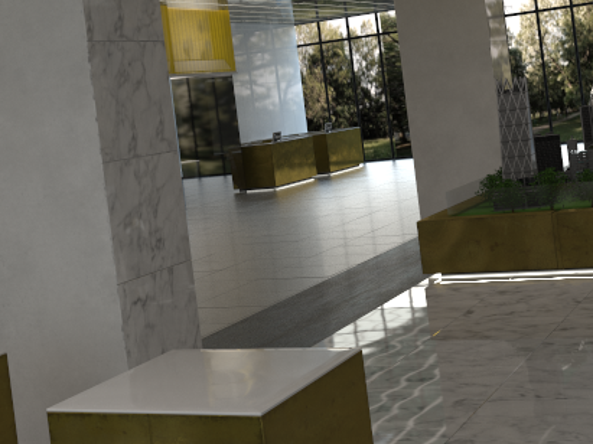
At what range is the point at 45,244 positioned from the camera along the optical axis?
33.5 ft

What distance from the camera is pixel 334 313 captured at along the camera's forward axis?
51.8ft

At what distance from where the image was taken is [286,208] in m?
32.4

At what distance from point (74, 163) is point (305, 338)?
5.04 meters

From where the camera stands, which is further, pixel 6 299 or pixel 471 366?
pixel 471 366

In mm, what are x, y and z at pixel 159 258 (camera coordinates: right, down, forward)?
(-1204, 320, 10686)

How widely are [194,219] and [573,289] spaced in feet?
56.0

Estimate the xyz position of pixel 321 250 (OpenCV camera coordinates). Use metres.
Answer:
(0.37, 0.49, 22.52)

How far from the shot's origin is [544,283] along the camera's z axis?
1656cm

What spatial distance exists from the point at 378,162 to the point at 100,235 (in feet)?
131

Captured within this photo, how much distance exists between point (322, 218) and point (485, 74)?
702 cm

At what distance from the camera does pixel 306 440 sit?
22.1 feet

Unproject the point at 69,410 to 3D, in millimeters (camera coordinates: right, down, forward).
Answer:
(-1237, 1022, 6641)

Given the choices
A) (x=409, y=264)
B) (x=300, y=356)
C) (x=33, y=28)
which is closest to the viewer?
(x=300, y=356)

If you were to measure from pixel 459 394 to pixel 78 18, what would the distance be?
460 centimetres

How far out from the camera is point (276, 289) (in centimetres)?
1831

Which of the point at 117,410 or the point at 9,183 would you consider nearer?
the point at 117,410

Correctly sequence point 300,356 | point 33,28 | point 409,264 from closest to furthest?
1. point 300,356
2. point 33,28
3. point 409,264

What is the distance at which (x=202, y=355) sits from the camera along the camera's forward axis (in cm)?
781

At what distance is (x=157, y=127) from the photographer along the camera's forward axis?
10.8 meters

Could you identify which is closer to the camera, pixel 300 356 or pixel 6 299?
pixel 300 356

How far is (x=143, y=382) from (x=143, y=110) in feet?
13.0

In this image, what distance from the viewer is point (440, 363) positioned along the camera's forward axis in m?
12.4
